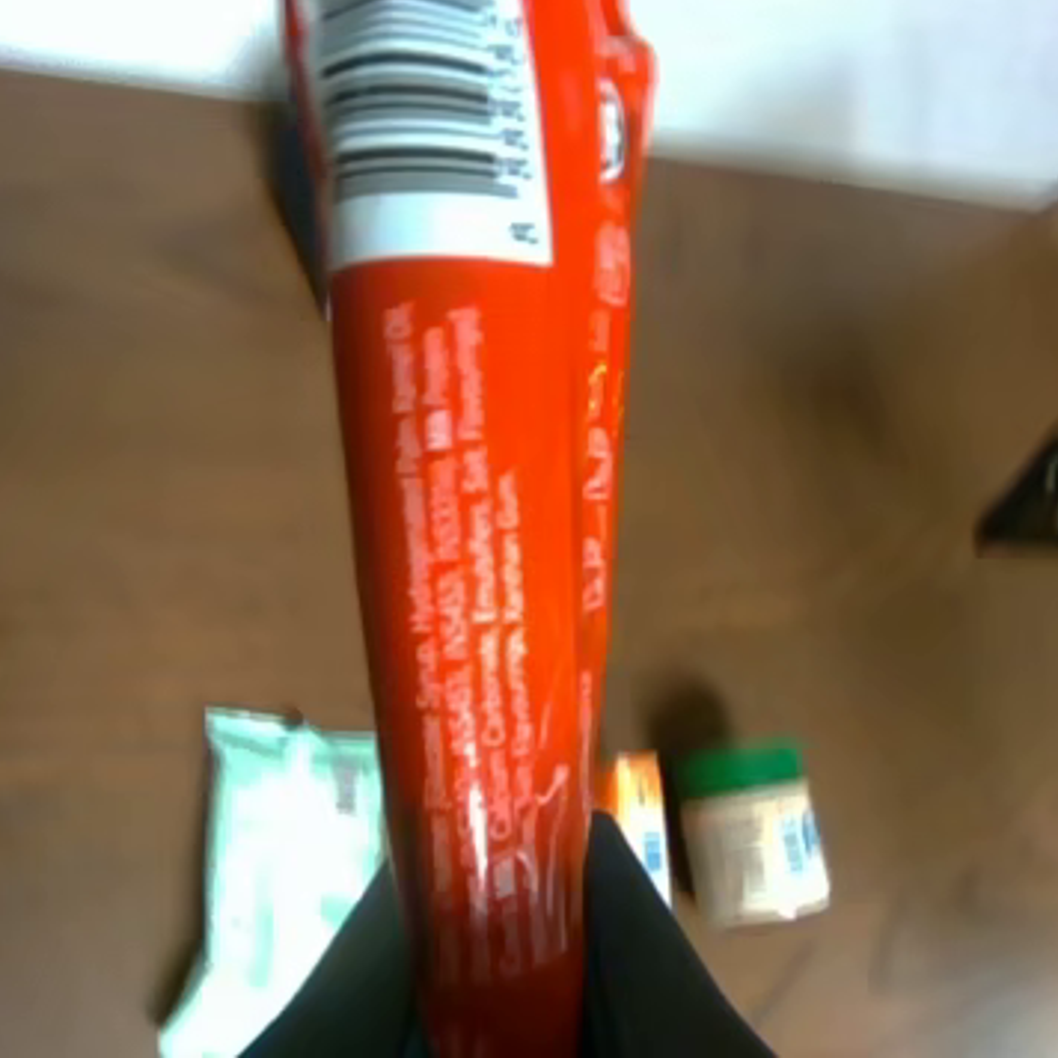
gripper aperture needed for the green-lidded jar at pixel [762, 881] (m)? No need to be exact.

0.06 m

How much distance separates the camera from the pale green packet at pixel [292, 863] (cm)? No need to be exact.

40 cm

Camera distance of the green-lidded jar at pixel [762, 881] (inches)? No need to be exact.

18 in

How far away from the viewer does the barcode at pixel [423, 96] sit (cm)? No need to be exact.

6 cm

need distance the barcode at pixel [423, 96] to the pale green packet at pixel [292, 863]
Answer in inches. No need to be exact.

15 in

